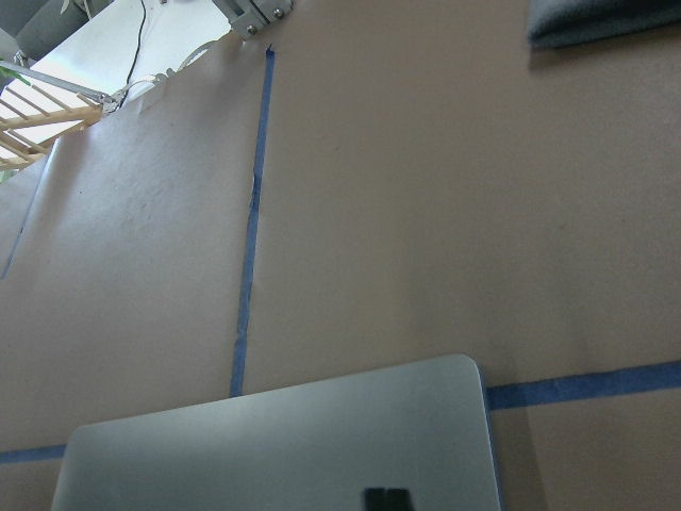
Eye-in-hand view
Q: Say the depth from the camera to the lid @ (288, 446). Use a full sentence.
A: Measured from the camera, the lid @ (288, 446) is 10.2 in away.
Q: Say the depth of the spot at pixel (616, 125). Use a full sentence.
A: Measured from the camera, the spot at pixel (616, 125) is 9.6 in away.
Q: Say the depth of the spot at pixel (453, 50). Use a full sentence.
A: Measured from the camera, the spot at pixel (453, 50) is 13.0 in away.
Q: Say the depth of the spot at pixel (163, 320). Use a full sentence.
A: Measured from the camera, the spot at pixel (163, 320) is 14.9 in away.
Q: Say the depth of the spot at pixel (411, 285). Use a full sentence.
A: Measured from the camera, the spot at pixel (411, 285) is 10.6 in away.
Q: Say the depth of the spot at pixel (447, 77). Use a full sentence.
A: Measured from the camera, the spot at pixel (447, 77) is 12.7 in away.
